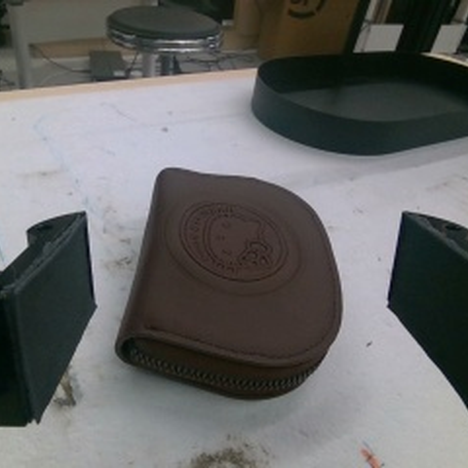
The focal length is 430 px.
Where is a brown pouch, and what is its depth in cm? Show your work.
Location: (231, 283)
Endpoints: (139, 262), (342, 312)
Size in pixels = √((342 − 139)² + (312 − 262)²) = 209 px
True size ≈ 8.4 cm
Depth = focal length × true size ÷ size in pixels = 430 × 8.4 ÷ 209 = 17.3 cm
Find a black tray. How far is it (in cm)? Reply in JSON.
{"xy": [377, 96], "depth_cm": 46.5}
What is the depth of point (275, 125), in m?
0.36
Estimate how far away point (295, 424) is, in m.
0.16
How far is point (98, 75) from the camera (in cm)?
215.1
